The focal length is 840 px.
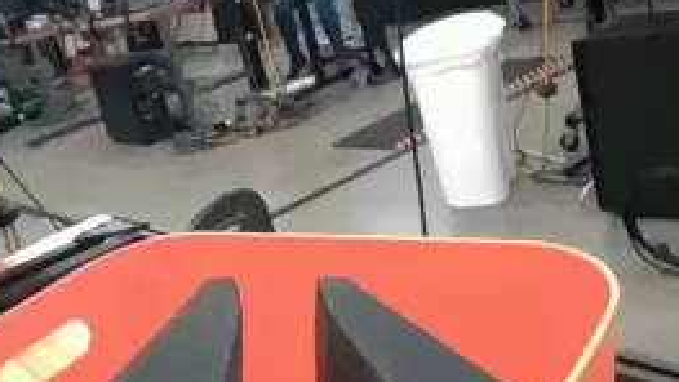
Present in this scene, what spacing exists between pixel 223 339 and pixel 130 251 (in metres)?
0.384

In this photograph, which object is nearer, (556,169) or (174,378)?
(174,378)

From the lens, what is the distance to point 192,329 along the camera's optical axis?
8.8 centimetres

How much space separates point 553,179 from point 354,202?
67.9cm

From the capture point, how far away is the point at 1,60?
5028mm

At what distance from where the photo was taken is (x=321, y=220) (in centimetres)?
300.4

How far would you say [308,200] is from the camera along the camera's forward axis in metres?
3.222

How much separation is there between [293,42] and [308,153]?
991mm

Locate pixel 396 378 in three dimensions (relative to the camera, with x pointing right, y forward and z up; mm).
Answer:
(5, 80, -17)

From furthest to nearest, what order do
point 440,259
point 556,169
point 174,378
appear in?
point 556,169
point 440,259
point 174,378

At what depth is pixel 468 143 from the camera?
2845mm

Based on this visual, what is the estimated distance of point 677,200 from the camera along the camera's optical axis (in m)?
2.401

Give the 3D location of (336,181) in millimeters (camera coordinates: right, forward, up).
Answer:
(-22, 3314, 37)

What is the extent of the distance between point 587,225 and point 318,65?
2278 millimetres

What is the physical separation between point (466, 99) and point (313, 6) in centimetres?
184.8

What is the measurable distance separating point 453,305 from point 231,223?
44.2 cm

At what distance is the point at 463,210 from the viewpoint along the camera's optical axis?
2.857 m

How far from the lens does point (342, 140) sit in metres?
3.782

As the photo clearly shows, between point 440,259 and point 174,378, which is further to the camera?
point 440,259

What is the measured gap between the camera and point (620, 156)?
2445 mm

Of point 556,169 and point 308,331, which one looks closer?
point 308,331

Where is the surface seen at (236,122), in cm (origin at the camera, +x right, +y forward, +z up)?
(-54.3, 430.9, 35.5)

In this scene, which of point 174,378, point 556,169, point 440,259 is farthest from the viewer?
point 556,169
